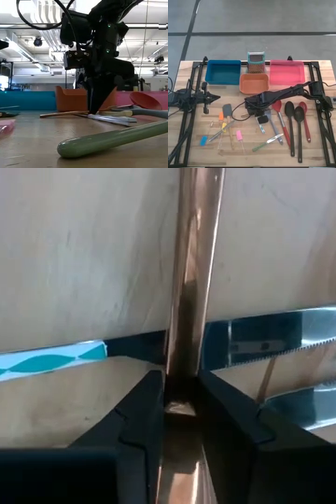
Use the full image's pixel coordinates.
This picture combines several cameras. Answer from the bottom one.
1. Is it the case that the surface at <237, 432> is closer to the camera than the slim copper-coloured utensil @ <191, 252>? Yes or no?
Yes
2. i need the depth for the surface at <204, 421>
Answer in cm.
Roughly 9.5 centimetres
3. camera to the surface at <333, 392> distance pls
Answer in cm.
Roughly 11.5 centimetres
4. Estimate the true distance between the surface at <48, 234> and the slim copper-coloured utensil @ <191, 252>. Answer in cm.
Roughly 5.0 centimetres
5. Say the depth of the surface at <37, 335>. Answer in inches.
Roughly 4.2 inches
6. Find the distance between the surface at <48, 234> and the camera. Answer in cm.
Roughly 10.3 centimetres
